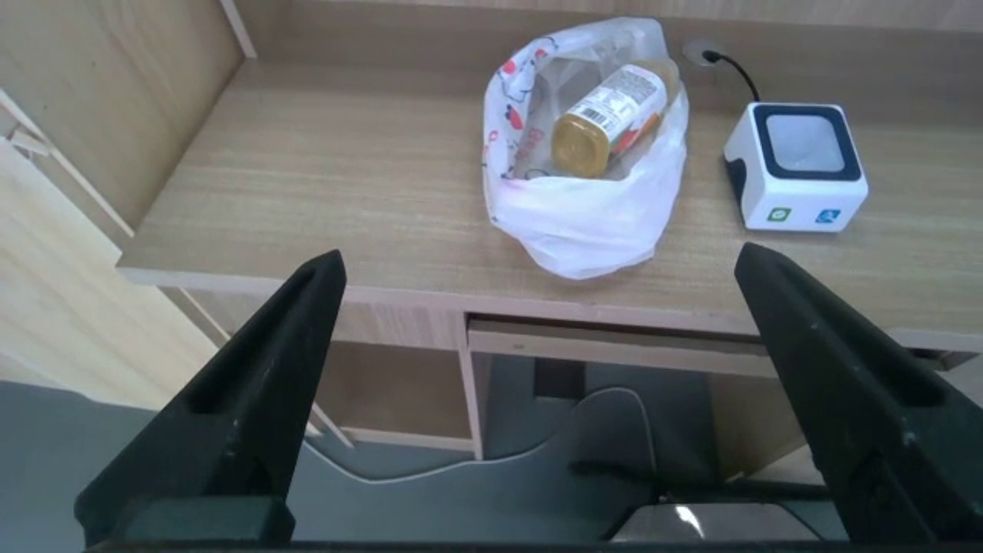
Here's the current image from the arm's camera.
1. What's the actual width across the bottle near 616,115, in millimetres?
67 millimetres
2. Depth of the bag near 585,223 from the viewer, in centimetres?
41.4 centimetres
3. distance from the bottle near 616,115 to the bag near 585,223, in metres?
0.151 metres
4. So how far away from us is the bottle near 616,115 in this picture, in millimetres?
499 millimetres
